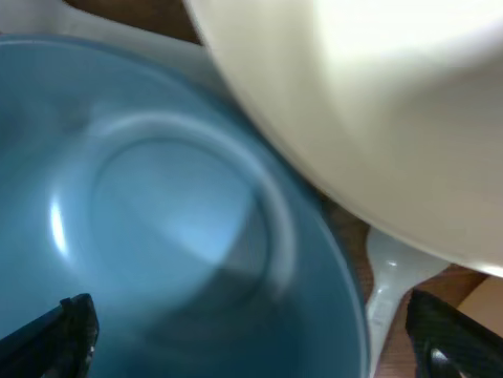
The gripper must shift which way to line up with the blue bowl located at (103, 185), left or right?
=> left
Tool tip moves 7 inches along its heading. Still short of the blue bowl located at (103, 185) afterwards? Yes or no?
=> No
